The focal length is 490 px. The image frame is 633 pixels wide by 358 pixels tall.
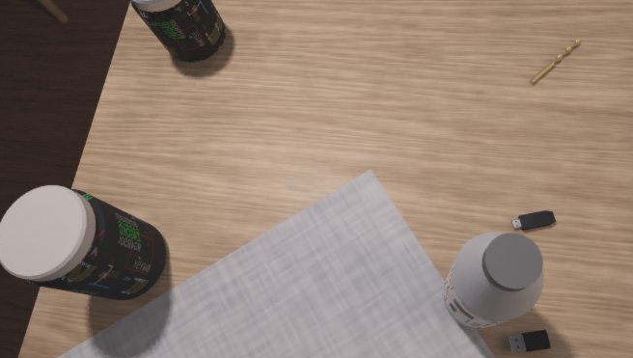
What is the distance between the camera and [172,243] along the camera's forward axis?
486mm

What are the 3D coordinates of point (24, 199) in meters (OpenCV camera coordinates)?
(-0.216, 0.015, 0.382)

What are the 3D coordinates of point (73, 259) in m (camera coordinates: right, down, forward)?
(-0.172, 0.057, 0.364)

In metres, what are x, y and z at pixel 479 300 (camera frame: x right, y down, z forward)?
(0.098, 0.073, 0.292)

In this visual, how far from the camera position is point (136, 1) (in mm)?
463

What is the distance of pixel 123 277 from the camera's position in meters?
0.421

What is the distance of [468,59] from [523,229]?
18.2 centimetres

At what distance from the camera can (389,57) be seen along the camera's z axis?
51.1 centimetres

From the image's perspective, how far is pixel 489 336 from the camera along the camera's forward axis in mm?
406

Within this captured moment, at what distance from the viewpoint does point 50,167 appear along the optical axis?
4.774 ft

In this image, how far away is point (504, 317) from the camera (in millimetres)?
295

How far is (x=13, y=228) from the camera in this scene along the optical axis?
37.5 cm

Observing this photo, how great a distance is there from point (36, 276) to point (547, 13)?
1.681 feet

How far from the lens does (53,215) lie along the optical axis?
1.224 feet

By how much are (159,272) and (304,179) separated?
0.521ft

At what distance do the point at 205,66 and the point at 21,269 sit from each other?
0.277 m

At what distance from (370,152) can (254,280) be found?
162mm
